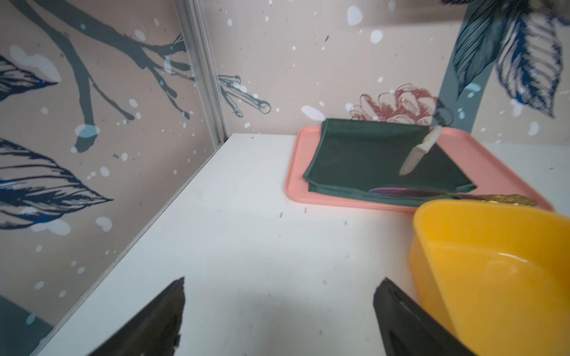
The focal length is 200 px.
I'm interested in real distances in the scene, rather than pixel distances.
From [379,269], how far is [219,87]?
51.9 centimetres

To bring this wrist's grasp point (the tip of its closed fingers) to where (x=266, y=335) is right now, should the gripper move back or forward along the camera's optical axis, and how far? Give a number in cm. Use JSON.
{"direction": "forward", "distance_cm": 9.6}

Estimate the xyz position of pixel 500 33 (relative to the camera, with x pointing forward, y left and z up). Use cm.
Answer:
(37.4, -41.2, 24.8)

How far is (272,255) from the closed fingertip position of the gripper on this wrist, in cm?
16.9

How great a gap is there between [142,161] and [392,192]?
1.453 feet

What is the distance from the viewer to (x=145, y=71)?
0.363 m

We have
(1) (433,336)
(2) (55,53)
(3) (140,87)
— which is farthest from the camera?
(3) (140,87)

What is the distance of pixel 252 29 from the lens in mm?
450

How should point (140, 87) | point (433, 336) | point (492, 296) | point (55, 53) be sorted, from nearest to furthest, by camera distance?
point (433, 336)
point (492, 296)
point (55, 53)
point (140, 87)

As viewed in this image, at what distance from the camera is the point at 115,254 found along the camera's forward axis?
0.339 m

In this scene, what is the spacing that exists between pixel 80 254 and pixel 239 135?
377 mm

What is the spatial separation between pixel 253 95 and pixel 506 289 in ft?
1.760

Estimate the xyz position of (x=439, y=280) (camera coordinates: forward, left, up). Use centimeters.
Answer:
(15.8, -12.5, -7.9)

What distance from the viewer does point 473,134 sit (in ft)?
1.501

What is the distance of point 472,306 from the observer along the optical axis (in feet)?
0.636

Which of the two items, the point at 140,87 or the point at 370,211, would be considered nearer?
the point at 370,211

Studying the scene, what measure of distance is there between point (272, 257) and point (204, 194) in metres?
0.178

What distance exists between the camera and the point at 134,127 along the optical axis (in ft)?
1.151

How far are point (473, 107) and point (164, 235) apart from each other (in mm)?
651

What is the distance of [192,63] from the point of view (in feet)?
1.556

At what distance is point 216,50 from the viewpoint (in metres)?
0.488

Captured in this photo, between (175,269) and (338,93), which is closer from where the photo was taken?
(175,269)

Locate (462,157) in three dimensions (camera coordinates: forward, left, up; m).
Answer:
(0.385, -0.349, 0.030)

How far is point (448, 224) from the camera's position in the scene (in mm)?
229

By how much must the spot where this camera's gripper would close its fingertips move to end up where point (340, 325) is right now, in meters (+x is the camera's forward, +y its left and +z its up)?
(0.097, -0.057, -0.086)

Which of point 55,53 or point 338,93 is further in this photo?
point 338,93

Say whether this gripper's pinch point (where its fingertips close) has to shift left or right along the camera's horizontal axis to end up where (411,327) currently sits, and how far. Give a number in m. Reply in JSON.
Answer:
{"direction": "right", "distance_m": 0.046}
